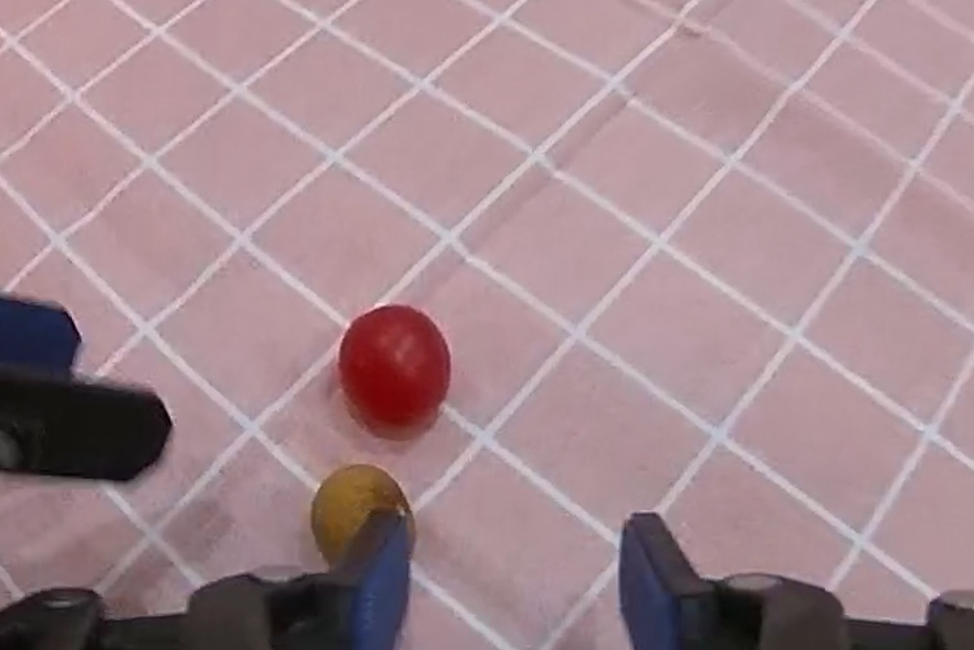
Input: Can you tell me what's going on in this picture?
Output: A robot gripper with blue-tipped fingers is held over a pink surface with a white grid, where a shiny red rounded object and a yellowish-brown round one are lying.
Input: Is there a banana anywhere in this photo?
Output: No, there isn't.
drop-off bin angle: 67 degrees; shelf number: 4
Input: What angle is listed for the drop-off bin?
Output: 67 degrees
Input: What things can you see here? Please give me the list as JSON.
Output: ["red rounded object", "yellowish-brown round object", "pink surface with white grid lines", "gripper fingers", "black and blue part at the left edge"]
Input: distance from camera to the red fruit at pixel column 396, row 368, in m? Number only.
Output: 0.229
